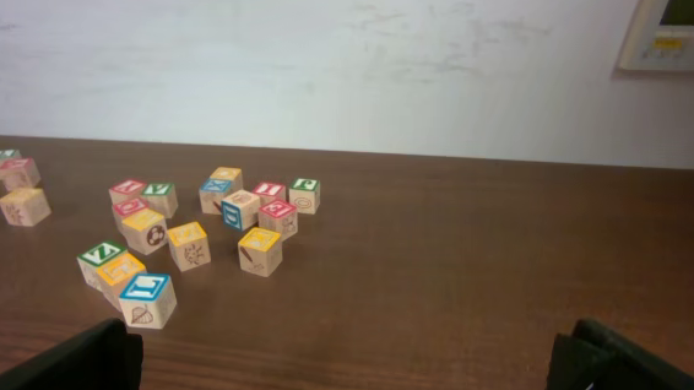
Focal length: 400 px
### Find which of the spot at pixel column 270, row 303 and the spot at pixel column 130, row 113 lies farther from the camera.
[A] the spot at pixel column 130, row 113 [B] the spot at pixel column 270, row 303
[A]

### For this image, is the camera closer to the spot at pixel column 168, row 117 or not, when compared with the spot at pixel column 454, row 223?
[A] Yes [B] No
[B]

### Estimate, in the real 3D scene, the distance from the spot at pixel column 377, row 63 to the spot at pixel column 270, row 303.
[A] 72 centimeters [B] 264 centimeters [C] 38 centimeters [D] 138 centimeters
[C]

